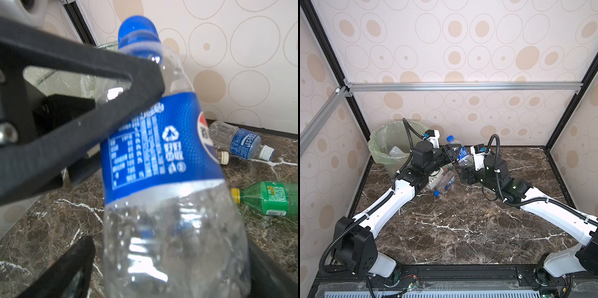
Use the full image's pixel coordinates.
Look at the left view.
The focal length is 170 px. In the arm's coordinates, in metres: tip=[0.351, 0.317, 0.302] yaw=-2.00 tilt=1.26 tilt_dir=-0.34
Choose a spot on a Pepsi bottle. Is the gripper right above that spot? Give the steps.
Pepsi bottle: pixel (157, 144)
Going straight down, the gripper lands at: (206, 296)
Error right in the image ≈ 0.011 m (measured in the arm's xy plane; from this camera angle, the point appears left of the landing spot)
Error up in the image ≈ 0.024 m
Image right, in the arm's axes = (cos(yaw), sin(yaw)) = (cos(-2.00), sin(-2.00)) = (-0.416, -0.909)
Image up, in the arm's axes = (-sin(yaw), cos(yaw)) = (0.909, -0.416)
Move = error right · image right + error up · image up = 0.011 · (-0.416, -0.909) + 0.024 · (0.909, -0.416) = (0.017, -0.020) m
Goal = tip + move = (0.351, 0.317) + (0.017, -0.020) = (0.368, 0.297) m
Distance to move = √(0.017² + (-0.020)²) = 0.026 m
Lined up (within 0.02 m)? 0.026 ≥ 0.02, so no
